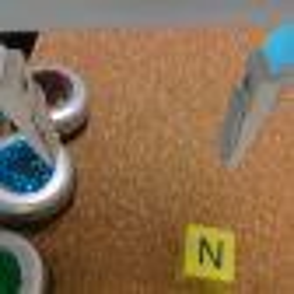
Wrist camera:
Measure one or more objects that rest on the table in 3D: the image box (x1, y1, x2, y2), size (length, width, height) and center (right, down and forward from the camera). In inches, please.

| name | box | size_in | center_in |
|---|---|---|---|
| round silver tin | [28, 63, 88, 136] | [2.5, 1.5, 1.6] | [-2.8, -1.5, 12.7] |

